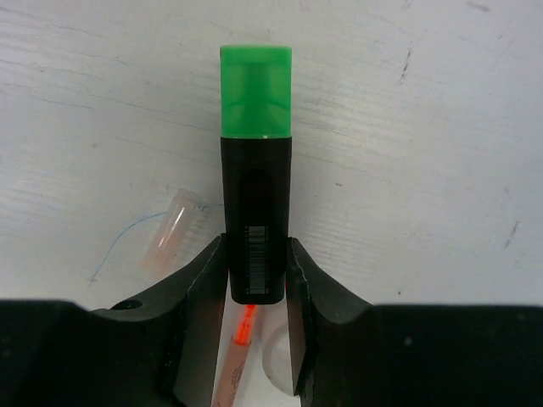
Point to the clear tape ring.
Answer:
[275, 359]

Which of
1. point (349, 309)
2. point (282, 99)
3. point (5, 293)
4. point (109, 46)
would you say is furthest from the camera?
point (5, 293)

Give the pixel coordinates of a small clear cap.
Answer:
(173,227)

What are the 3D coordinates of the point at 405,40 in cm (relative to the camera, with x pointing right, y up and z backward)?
(6.0, 7.5, -14.7)

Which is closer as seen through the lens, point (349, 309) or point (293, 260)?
point (349, 309)

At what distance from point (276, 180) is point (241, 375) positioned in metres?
0.116

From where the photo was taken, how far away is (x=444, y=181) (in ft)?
0.537

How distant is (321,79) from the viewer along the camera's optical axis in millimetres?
149

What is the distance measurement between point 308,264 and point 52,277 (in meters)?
0.137

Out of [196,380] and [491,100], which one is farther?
[491,100]

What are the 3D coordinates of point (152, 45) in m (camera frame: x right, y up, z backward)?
(-0.052, 0.071, -0.143)

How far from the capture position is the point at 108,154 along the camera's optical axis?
0.153 metres

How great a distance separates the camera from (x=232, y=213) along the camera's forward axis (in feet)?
0.409

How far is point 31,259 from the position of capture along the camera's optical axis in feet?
0.534

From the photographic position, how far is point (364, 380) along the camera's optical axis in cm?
3.6

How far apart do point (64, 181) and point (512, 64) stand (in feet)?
0.707

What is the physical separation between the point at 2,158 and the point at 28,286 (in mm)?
64

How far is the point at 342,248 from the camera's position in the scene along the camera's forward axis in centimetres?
17.0

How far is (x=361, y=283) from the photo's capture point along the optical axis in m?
0.175

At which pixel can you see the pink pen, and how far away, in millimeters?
[231, 370], 176 millimeters

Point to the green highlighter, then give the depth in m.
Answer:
[255,182], 0.119 m
